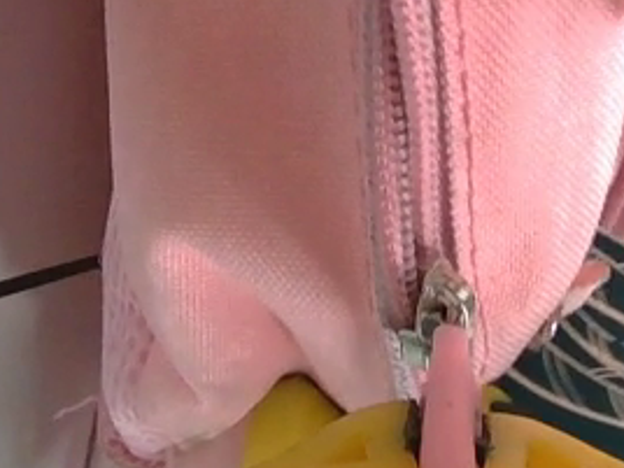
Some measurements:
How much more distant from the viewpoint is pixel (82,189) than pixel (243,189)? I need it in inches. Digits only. 4.7
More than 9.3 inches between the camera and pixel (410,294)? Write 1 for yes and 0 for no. 0
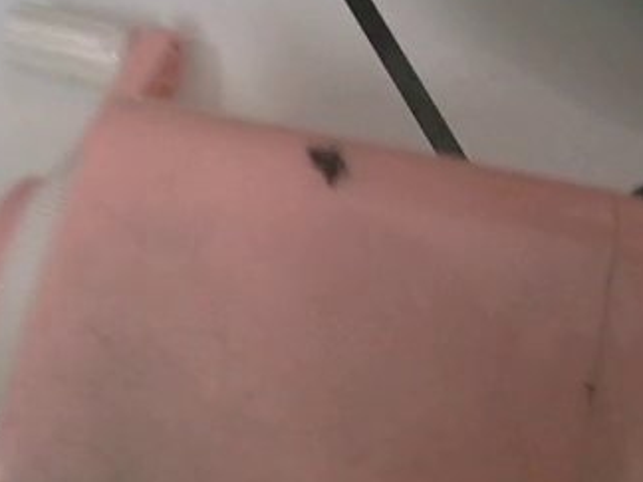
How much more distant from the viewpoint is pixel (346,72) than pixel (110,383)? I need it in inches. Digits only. 2.4
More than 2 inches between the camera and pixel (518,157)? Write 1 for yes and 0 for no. 1
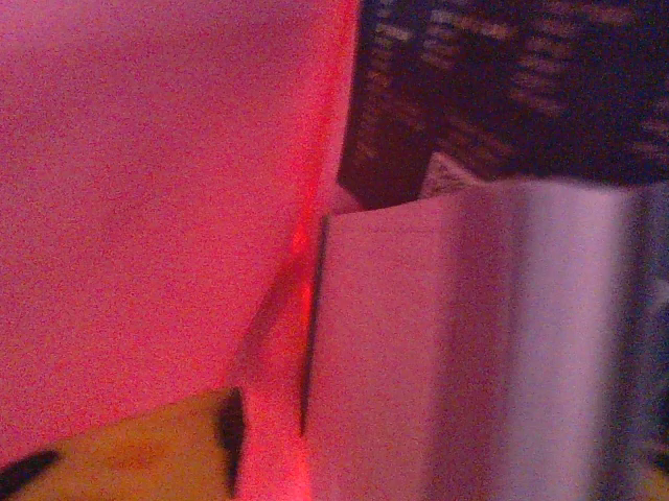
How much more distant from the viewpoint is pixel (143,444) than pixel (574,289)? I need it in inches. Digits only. 0.9
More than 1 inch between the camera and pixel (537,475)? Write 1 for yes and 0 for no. 1
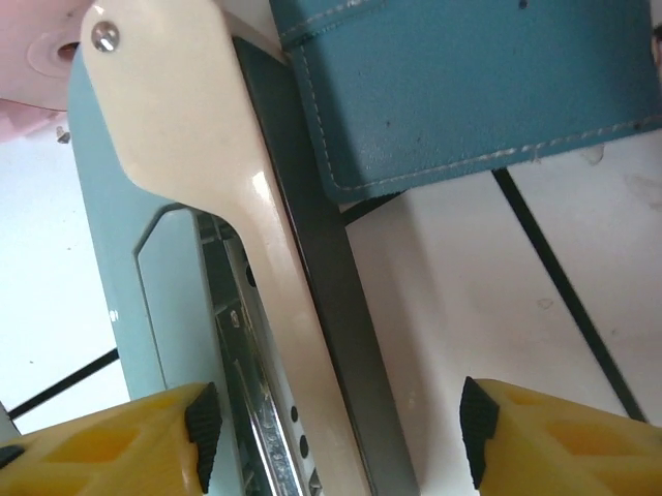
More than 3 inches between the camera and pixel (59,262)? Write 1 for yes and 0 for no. 1
